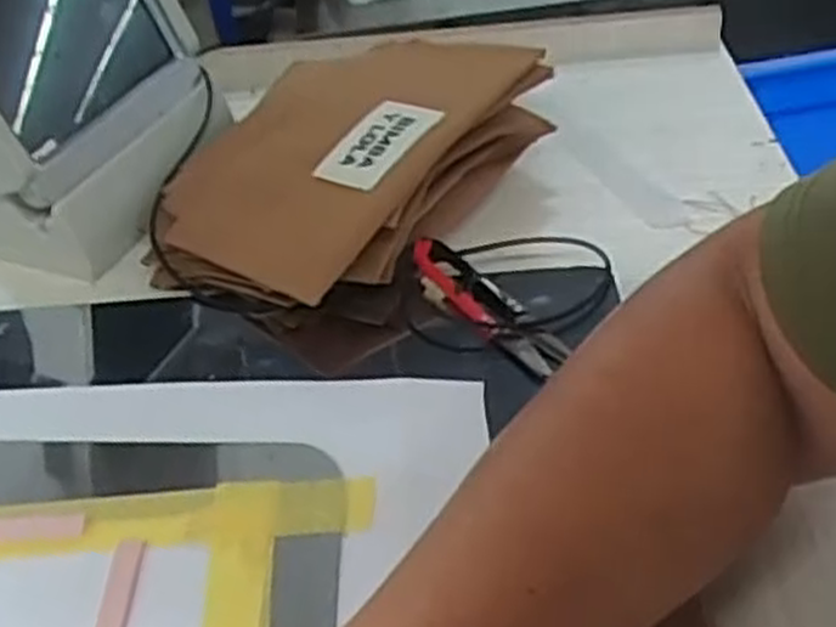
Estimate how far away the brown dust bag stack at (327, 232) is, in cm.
50.3
